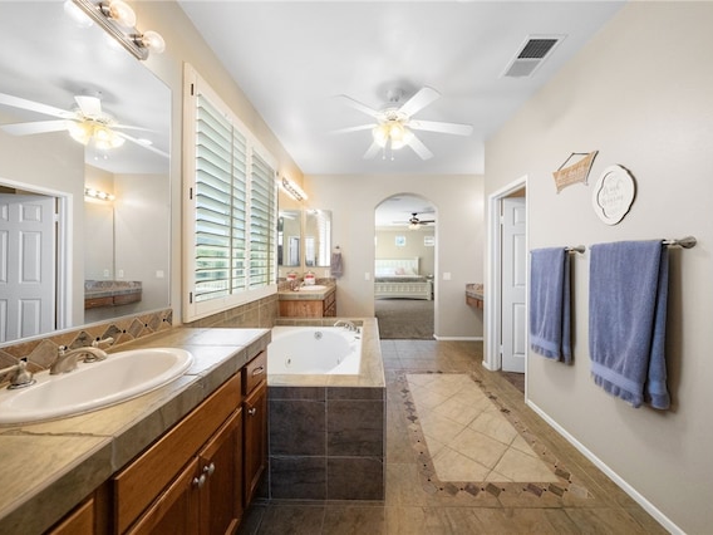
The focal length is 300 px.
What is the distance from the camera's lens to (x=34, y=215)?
1.03 meters

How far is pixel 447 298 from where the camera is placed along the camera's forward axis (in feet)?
14.9

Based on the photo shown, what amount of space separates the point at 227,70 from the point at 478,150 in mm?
2827

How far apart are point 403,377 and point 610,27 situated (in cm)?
317

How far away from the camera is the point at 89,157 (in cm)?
120

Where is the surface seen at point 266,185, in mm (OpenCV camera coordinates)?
(-887, -817, 2966)

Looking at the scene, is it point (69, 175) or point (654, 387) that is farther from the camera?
point (654, 387)

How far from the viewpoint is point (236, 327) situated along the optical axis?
233cm

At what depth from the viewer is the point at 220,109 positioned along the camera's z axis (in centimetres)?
204

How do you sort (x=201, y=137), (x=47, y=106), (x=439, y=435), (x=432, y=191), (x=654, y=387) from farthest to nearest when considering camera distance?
(x=432, y=191)
(x=439, y=435)
(x=201, y=137)
(x=654, y=387)
(x=47, y=106)

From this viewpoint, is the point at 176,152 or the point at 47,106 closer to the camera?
the point at 47,106

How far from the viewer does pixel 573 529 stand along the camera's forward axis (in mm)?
1418

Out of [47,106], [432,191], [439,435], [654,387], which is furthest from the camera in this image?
[432,191]

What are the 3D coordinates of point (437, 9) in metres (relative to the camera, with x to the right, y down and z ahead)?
(0.46, -1.44, 1.64)

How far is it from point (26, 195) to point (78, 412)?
740mm

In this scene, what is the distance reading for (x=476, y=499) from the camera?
1600 mm

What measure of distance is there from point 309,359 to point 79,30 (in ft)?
8.81

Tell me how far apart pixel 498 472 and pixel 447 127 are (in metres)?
2.42

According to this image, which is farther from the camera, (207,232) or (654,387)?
(207,232)

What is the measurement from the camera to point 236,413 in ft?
4.27

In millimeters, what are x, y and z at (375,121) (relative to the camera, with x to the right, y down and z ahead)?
(195, -1436, 2902)

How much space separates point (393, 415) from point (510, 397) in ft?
3.85

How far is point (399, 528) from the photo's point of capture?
1440 mm
